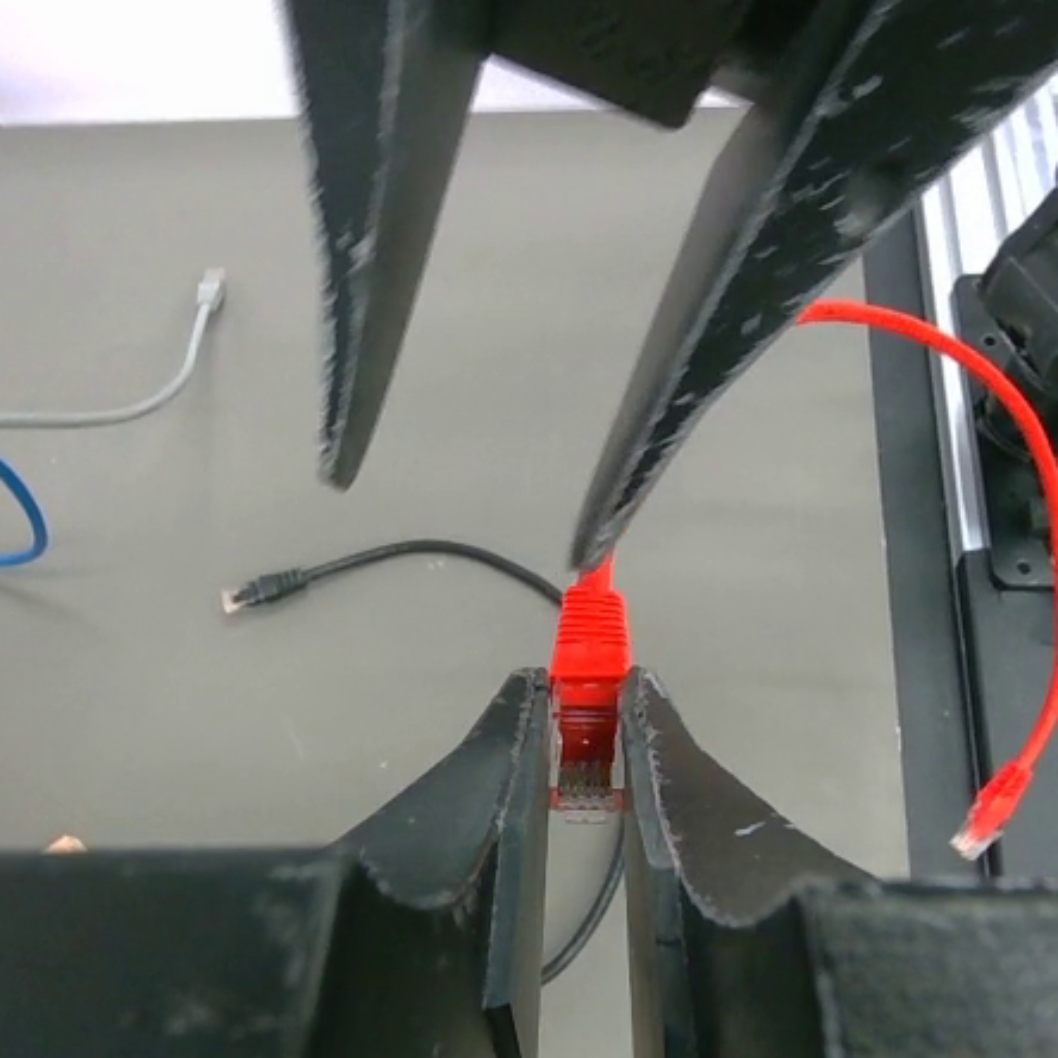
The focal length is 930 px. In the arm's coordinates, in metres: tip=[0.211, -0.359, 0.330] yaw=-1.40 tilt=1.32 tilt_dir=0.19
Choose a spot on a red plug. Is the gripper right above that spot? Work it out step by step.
Red plug: at (592, 656)
Where the gripper would land: (585, 693)
Error right in the image ≈ 0.001 m
Error up in the image ≈ 0.006 m
Image right, in the arm's axes = (cos(yaw), sin(yaw)) = (cos(-1.40), sin(-1.40)) = (0.170, -0.985)
Image up, in the arm's axes = (-sin(yaw), cos(yaw)) = (0.985, 0.170)
Move = error right × image right + error up × image up = 0.001 × (0.170, -0.985) + 0.006 × (0.985, 0.170) = (0.006, 0.000) m
New position = tip + move = (0.211, -0.359) + (0.006, 0.000) = (0.217, -0.359) m
Length of the move = √(0.006² + 0.000²) = 0.006 m
Lined up (within 0.02 m)? 0.006 < 0.02, so yes
